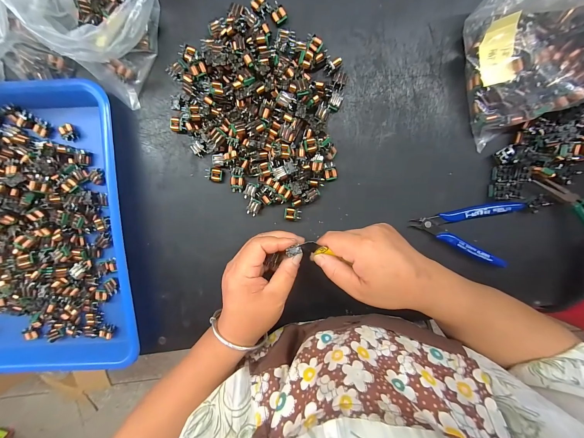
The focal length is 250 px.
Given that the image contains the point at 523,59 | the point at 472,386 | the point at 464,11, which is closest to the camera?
the point at 472,386

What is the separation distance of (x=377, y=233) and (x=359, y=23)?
237 millimetres

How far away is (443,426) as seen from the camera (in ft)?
0.548

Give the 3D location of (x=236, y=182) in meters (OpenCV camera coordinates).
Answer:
(-0.066, -0.043, 0.292)

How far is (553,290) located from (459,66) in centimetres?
30.1

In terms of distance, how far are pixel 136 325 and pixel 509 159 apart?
18.87 inches

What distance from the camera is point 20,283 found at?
0.281 meters

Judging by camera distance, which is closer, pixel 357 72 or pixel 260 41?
pixel 260 41

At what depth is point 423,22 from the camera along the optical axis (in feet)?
0.901

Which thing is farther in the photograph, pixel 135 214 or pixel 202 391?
pixel 135 214

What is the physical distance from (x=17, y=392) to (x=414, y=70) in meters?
1.747

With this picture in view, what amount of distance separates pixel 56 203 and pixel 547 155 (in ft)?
1.771

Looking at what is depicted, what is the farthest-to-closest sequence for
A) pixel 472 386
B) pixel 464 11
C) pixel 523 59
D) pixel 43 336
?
pixel 43 336 → pixel 464 11 → pixel 523 59 → pixel 472 386

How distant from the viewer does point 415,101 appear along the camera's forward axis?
0.285m

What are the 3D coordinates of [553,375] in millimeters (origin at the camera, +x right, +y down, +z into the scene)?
(231, 139, 218)

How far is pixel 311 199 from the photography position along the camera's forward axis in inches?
11.55

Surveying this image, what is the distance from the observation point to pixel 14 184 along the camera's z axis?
266 millimetres

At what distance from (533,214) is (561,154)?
2.76 inches

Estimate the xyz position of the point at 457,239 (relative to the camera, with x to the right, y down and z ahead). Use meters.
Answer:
(0.197, 0.025, 0.292)

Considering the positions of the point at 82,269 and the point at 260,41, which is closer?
the point at 260,41

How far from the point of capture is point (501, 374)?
8.39 inches

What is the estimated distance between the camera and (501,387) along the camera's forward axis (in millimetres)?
198

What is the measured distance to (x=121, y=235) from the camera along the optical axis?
29.6 centimetres
